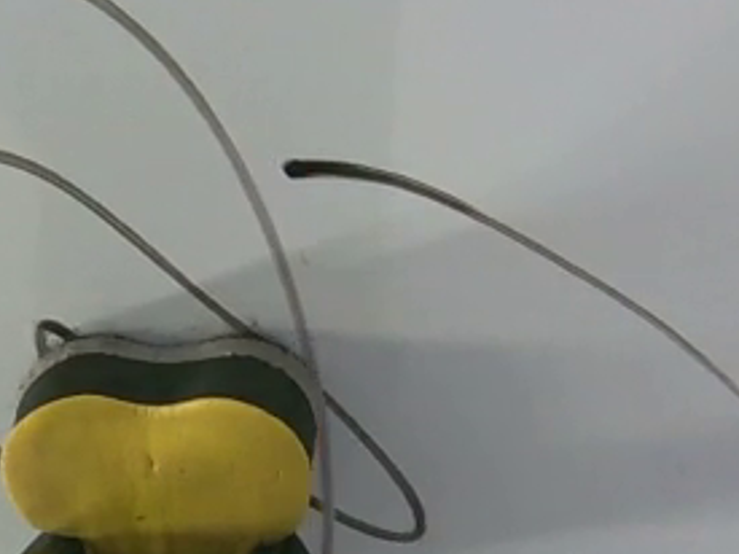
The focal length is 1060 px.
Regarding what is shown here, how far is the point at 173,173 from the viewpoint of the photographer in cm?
13.0

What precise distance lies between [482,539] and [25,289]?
7.6 cm

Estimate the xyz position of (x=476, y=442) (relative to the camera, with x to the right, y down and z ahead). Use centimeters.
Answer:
(1.5, 2.3, 15.0)

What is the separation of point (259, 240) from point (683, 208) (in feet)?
0.169

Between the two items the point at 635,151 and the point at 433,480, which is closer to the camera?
the point at 635,151

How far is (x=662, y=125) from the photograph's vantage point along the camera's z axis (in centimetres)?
13.1

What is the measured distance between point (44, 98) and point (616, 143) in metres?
0.068

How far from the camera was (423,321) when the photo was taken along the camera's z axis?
14.1 cm

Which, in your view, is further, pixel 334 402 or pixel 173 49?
pixel 334 402

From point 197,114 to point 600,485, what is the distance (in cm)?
7.8

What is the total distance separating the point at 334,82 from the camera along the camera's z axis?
12.6 centimetres

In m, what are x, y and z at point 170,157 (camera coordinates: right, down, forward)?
(-0.024, -0.015, 0.129)

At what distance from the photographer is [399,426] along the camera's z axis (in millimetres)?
148

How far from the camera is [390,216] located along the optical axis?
13.4 centimetres

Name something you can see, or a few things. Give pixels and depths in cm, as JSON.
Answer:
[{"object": "scribble", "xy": [135, 229], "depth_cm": 13.2}]

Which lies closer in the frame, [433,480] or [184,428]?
[184,428]

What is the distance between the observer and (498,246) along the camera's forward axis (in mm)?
137

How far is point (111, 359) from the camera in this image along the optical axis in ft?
0.419
